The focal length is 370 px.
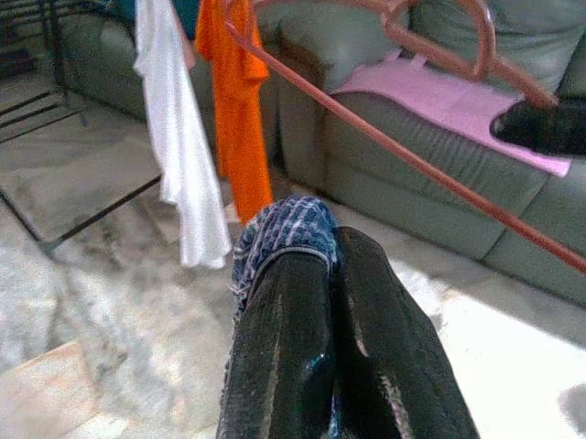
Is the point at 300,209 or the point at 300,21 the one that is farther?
the point at 300,21

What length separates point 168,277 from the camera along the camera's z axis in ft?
3.057

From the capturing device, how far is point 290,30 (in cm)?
90.2

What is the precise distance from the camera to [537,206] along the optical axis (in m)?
0.819

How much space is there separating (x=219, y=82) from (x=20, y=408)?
2.461 ft

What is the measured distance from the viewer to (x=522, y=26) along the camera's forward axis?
1028 mm

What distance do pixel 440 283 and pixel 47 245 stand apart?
103.8cm

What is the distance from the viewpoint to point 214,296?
0.902 m

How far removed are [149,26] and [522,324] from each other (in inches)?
41.30

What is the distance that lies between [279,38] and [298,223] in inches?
37.87

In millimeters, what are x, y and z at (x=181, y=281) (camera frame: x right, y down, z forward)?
(-286, 153, 925)

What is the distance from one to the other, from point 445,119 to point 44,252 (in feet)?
3.414

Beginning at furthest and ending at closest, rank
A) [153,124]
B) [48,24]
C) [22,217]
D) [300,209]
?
[48,24]
[22,217]
[153,124]
[300,209]

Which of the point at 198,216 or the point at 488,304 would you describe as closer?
the point at 198,216

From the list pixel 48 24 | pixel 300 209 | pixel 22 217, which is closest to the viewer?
pixel 300 209

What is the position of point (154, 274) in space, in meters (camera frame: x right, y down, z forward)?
(-0.358, 0.139, 0.934)

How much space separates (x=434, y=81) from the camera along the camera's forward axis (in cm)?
97.3

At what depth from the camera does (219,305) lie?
88.4cm

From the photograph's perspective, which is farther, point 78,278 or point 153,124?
point 78,278

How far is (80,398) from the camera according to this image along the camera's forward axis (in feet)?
2.387

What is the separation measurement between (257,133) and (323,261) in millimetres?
725

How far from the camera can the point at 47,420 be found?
699 mm

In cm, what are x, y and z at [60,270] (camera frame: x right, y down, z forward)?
(-59.4, 12.7, 93.2)
